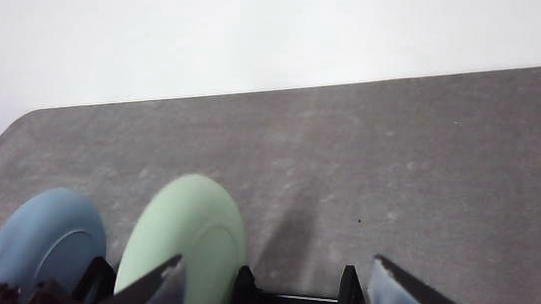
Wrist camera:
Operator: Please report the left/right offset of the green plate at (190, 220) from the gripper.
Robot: 7.2 cm left
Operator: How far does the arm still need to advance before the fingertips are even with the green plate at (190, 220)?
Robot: Around 21.5 cm
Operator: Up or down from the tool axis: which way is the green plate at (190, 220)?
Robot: Down
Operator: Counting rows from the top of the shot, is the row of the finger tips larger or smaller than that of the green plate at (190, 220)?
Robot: Larger
